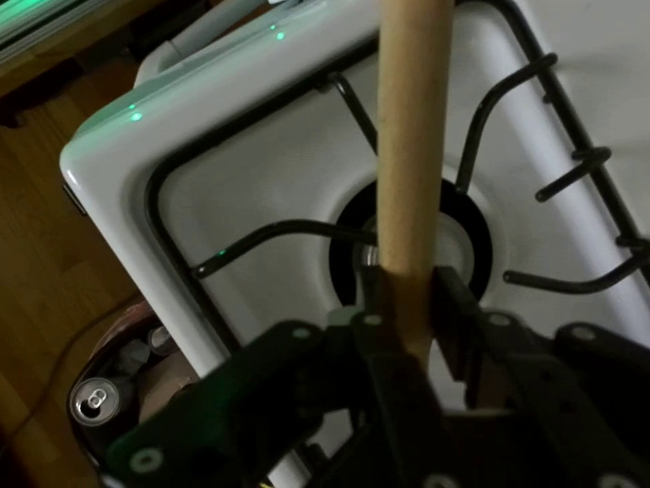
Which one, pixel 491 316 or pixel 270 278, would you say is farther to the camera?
pixel 270 278

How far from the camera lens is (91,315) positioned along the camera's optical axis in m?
1.144

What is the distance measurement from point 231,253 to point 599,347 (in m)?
0.153

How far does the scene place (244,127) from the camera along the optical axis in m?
0.254

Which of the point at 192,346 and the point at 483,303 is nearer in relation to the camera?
the point at 192,346

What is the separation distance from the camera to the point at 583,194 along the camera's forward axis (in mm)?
302

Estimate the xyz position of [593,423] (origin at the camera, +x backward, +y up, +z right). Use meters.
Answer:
(-0.084, -0.030, 0.045)

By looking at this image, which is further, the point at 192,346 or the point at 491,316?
the point at 192,346

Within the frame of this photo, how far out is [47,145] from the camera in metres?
1.115

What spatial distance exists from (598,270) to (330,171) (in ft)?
0.590

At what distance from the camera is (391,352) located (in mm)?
107

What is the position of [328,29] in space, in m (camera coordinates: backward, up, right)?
(-0.254, 0.110, 0.002)

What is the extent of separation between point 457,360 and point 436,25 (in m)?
0.091

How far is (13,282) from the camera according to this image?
1.125 metres

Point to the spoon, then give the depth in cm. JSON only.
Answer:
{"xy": [413, 155], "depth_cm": 14.3}

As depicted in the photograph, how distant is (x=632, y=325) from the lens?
1.046ft

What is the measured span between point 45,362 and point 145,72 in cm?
100.6

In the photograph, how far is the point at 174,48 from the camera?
38.4 cm
